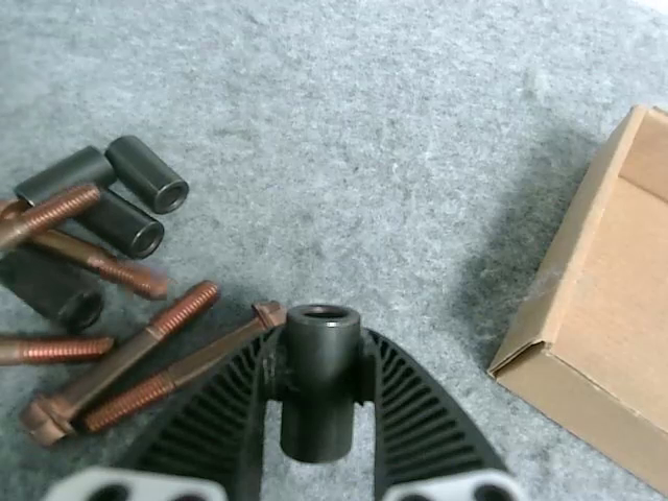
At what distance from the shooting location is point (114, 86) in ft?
0.734

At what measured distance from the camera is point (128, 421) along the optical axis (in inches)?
5.99

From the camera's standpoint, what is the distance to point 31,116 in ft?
0.678

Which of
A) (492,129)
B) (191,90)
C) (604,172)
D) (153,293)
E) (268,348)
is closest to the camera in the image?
(268,348)

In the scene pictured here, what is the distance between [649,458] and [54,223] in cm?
21.9

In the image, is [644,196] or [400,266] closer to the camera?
[400,266]

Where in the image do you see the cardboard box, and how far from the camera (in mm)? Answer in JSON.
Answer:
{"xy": [586, 343], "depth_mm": 193}

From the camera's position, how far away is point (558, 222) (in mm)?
228

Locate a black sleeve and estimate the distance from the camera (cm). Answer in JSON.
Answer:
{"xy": [316, 397], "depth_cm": 11.4}

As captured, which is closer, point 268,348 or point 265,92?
point 268,348

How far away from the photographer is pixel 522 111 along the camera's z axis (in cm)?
26.7

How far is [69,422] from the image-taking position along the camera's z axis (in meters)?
0.141

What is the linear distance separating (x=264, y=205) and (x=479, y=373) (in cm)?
11.1

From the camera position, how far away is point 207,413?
0.292ft

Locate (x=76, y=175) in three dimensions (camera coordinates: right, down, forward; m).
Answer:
(-0.105, -0.029, 0.184)

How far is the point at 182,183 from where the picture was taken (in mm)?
189

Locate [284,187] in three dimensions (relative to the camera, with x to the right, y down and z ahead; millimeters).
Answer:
(-28, -28, 211)

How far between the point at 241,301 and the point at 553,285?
0.115 m

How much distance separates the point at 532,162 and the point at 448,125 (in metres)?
0.048
